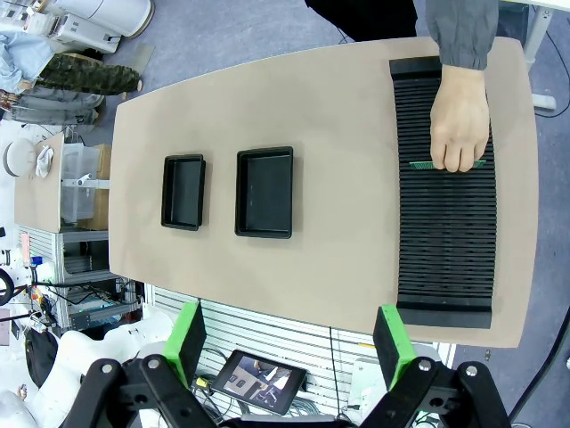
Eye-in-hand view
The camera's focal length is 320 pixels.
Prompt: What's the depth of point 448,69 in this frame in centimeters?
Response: 37 centimetres.

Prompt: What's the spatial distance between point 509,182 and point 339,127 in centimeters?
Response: 35 centimetres.

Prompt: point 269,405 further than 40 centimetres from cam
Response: Yes.

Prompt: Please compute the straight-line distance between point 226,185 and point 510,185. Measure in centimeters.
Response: 61 centimetres.

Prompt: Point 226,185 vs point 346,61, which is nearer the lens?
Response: Point 346,61.

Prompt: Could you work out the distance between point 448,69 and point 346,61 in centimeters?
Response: 28 centimetres.

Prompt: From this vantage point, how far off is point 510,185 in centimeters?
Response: 47 centimetres.

